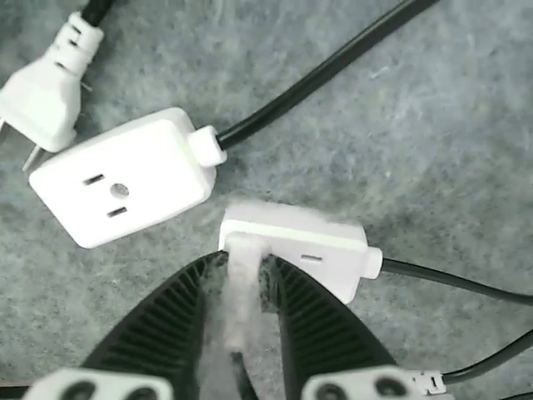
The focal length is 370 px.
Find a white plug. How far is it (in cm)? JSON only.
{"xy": [134, 177], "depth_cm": 10.9}
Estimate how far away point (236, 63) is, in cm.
10.7
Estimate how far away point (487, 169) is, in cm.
11.8
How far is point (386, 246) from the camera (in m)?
0.14
